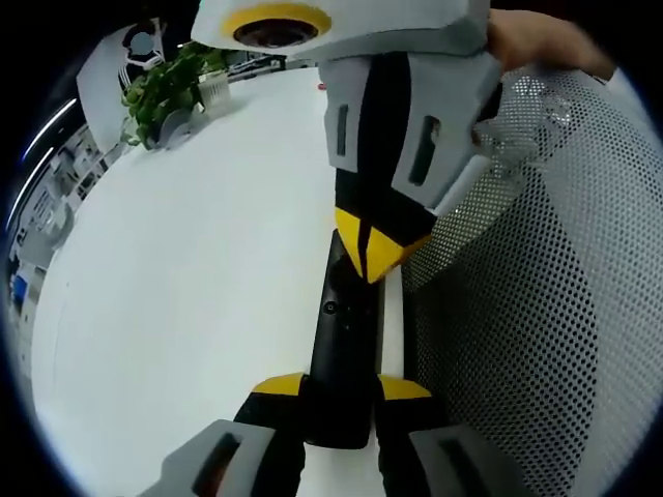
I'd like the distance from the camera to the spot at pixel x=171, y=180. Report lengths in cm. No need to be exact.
26 centimeters from the camera.

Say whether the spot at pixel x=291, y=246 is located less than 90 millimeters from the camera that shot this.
no

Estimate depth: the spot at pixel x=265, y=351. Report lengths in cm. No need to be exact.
13 centimeters, roughly.

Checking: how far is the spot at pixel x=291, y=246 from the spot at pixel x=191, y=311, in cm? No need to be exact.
approx 10 centimeters

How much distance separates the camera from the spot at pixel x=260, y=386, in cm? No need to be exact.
Somewhere near 8 centimeters.

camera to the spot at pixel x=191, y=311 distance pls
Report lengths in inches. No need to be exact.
It's 6 inches away.

